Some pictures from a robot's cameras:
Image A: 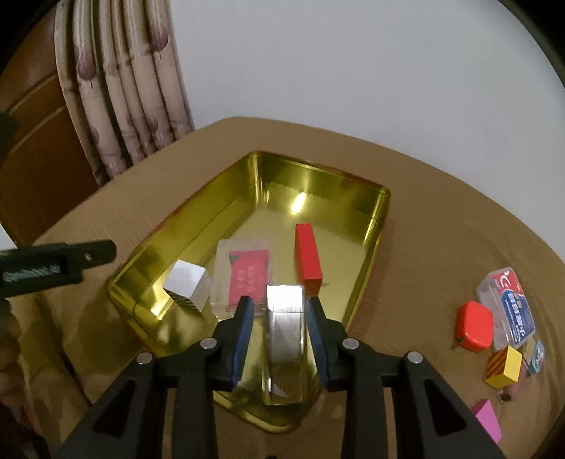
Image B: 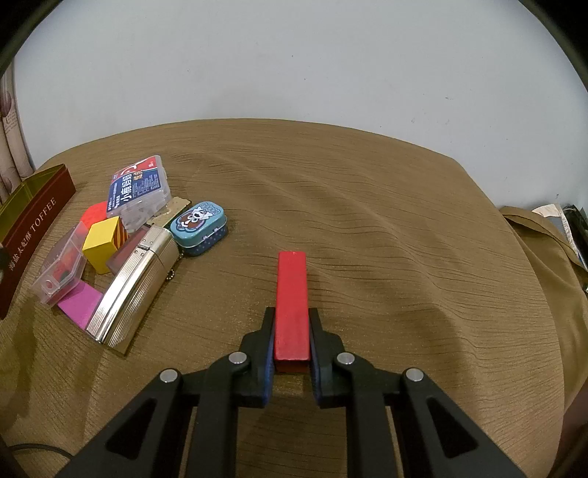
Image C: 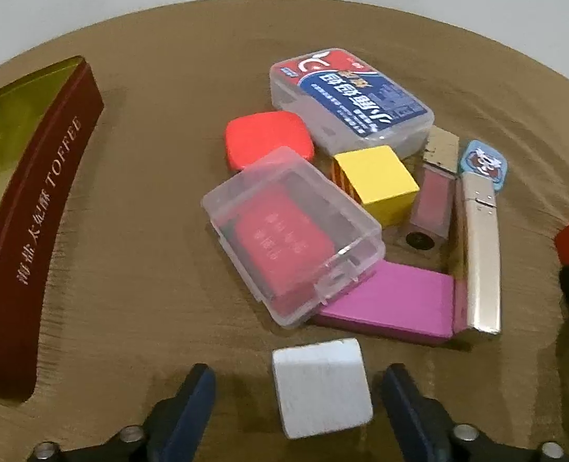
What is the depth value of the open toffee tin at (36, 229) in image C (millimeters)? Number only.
131
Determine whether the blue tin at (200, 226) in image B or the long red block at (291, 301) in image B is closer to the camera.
long red block
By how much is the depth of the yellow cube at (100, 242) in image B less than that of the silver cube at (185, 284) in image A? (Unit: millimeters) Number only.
59
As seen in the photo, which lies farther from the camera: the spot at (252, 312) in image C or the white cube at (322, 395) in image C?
spot at (252, 312) in image C
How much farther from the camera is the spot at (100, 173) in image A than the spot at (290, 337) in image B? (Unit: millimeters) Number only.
571
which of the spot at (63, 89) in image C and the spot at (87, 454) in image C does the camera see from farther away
spot at (63, 89) in image C
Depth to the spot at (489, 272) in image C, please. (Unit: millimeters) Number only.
111
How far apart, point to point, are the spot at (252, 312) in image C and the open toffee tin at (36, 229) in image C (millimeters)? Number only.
121
